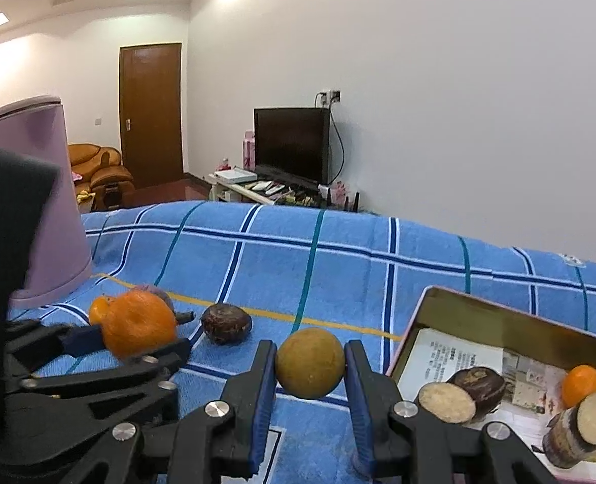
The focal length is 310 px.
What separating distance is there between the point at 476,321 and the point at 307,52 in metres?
2.056

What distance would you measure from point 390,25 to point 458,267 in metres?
1.527

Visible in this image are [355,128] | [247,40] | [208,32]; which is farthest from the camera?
[208,32]

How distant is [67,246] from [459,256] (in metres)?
0.431

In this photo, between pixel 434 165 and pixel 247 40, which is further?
pixel 247 40

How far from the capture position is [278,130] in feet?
6.463

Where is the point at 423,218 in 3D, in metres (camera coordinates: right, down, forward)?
(0.593, -0.117, 1.399)

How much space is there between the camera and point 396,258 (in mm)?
292

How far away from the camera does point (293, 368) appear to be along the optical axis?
4.00 inches

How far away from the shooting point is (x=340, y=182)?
1.696m

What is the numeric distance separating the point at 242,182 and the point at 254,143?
0.317 metres

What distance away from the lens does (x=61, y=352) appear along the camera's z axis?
0.131m

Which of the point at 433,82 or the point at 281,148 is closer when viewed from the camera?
the point at 433,82

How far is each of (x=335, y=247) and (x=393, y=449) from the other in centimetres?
25.1

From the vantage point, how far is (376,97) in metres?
1.460

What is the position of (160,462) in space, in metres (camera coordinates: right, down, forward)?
(-0.035, 0.053, 0.057)

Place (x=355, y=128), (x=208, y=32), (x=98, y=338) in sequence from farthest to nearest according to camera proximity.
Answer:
(x=208, y=32) > (x=355, y=128) > (x=98, y=338)

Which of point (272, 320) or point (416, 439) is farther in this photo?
point (272, 320)

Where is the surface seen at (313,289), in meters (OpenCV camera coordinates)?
(0.014, 0.044, 0.288)

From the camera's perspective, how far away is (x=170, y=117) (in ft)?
12.933

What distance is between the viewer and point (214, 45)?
2.912 m

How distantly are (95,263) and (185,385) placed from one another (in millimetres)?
269

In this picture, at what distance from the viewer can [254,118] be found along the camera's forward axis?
2.146 meters
